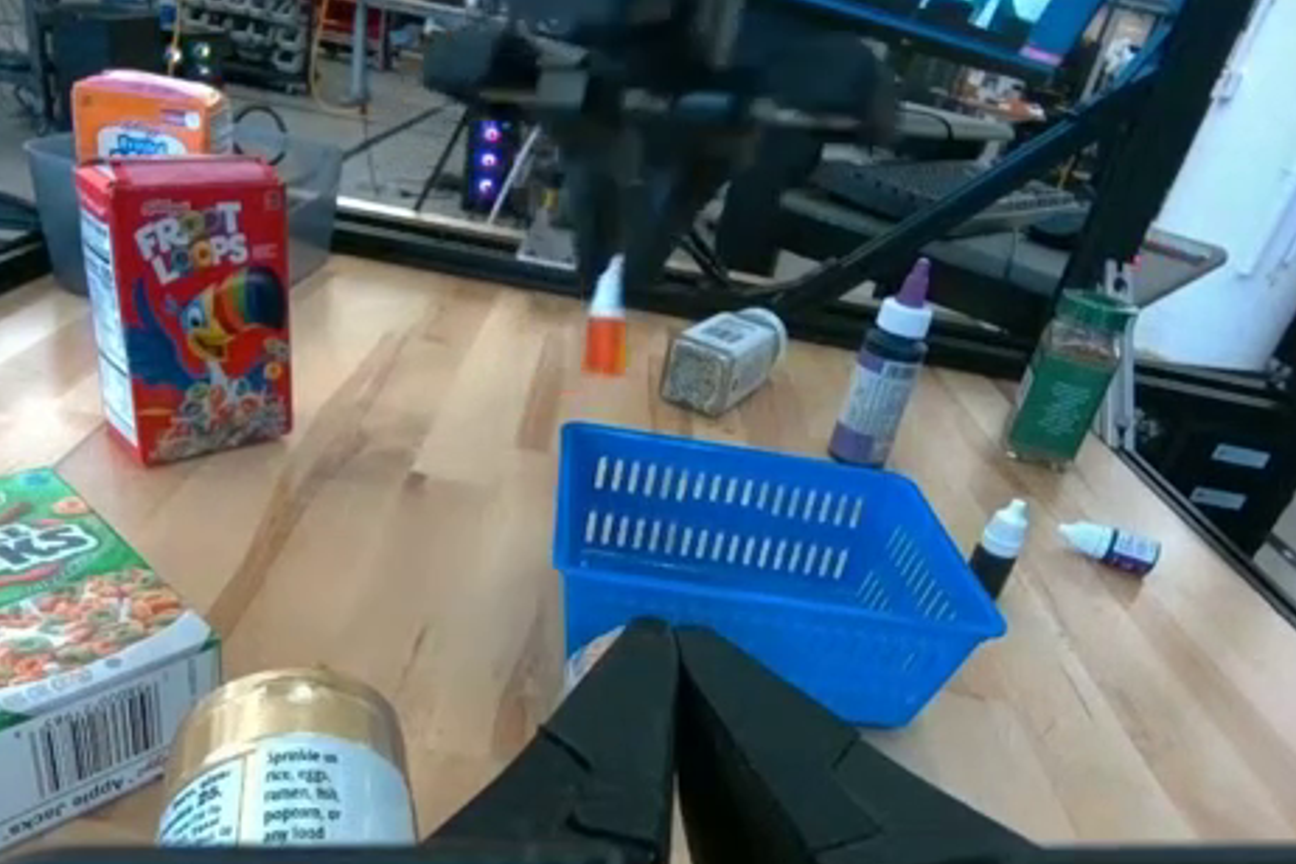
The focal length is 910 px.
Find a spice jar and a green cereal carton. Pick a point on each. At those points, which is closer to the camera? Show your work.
Spice jar: at (1064, 388), depth ≈ 60.6 cm
Green cereal carton: at (15, 643), depth ≈ 25.8 cm
Comparison: 25.8 < 60.6
Answer: green cereal carton
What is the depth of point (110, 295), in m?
0.40
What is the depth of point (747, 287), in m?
0.81
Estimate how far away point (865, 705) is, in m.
0.35
